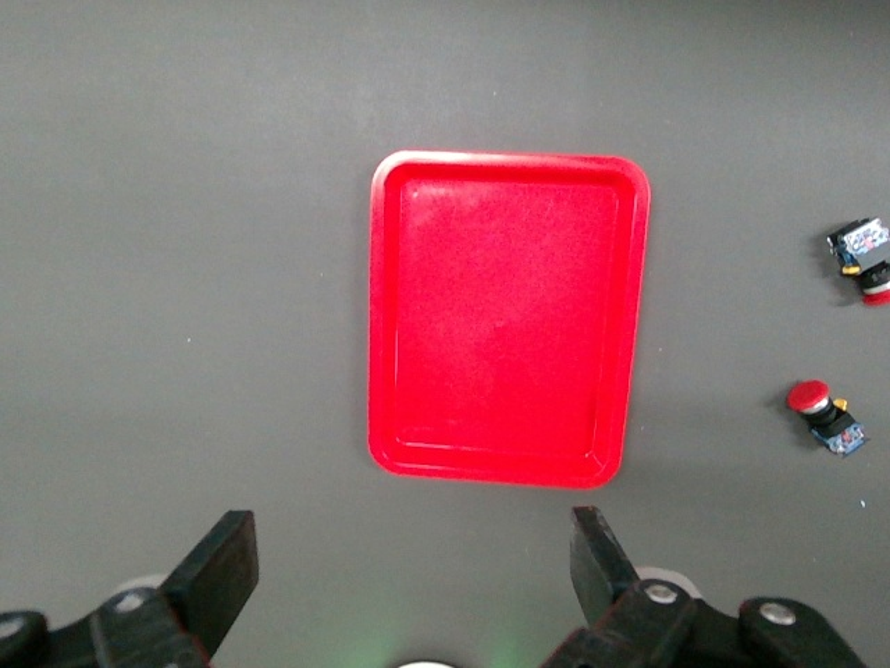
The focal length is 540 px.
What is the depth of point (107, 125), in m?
0.554
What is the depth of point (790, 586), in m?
0.588
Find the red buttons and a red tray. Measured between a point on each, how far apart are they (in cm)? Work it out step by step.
Red buttons: at (829, 415), depth ~ 51.9 cm
Red tray: at (508, 319), depth ~ 55.9 cm
Offset across the image ~ 32.3 cm
Depth offset = 55.9 - 51.9 = 4.0 cm
Straight-line distance = sqrt(offset across the image**2 + depth offset**2) = sqrt(32.3**2 + 4.0**2) = 32.5 cm
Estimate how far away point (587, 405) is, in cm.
56.9
